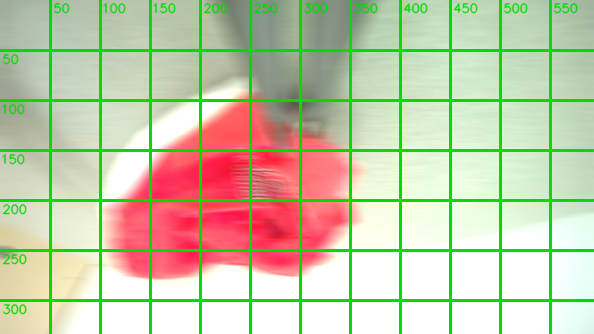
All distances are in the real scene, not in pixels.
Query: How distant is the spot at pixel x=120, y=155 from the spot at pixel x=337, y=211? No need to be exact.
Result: about 8 in
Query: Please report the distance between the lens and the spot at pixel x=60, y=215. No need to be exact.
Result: about 11 in
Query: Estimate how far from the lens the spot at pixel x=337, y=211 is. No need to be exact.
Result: about 8 in
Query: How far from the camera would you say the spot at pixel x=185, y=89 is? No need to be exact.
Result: about 6 in
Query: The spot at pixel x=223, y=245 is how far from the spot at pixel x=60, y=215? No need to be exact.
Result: about 11 in
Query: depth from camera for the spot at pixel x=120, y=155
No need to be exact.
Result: about 8 in
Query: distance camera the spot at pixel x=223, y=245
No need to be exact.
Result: about 6 in
